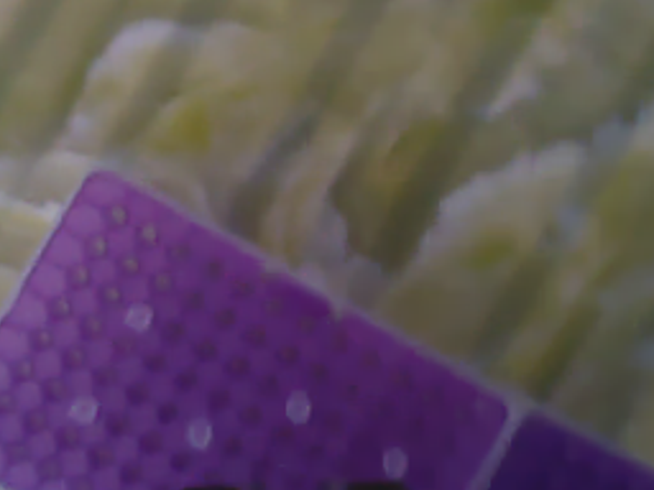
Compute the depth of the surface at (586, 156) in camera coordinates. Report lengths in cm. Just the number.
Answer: 33
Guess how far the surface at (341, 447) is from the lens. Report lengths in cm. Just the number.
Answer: 29
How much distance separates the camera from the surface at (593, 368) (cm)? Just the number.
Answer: 33
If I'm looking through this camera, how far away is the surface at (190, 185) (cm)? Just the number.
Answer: 32
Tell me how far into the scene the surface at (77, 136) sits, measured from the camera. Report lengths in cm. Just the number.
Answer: 32
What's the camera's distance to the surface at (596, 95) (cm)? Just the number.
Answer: 33
